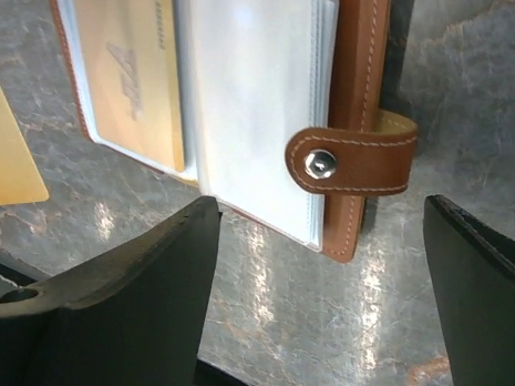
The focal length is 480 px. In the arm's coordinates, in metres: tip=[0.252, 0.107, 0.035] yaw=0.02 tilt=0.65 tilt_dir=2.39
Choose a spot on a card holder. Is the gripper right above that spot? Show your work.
Card holder: pixel (364, 136)
Spot straight below the gripper: (360, 167)
Offset right in the image ≈ 0.011 m
Offset up in the image ≈ 0.024 m
Image right, in the arm's axes = (cos(yaw), sin(yaw)) = (cos(0.02), sin(0.02)) = (1.000, 0.020)
Image up, in the arm's axes = (-sin(yaw), cos(yaw)) = (-0.020, 1.000)
Move = offset right * image right + offset up * image up = 0.011 * (1.000, 0.020) + 0.024 * (-0.020, 1.000) = (0.011, 0.024) m
New position = tip + move = (0.252, 0.107) + (0.011, 0.024) = (0.263, 0.131) m
Distance to move = sqrt(0.011^2 + 0.024^2) = 0.026 m
Lined up (within 0.02 m)? 0.026 >= 0.02, so no
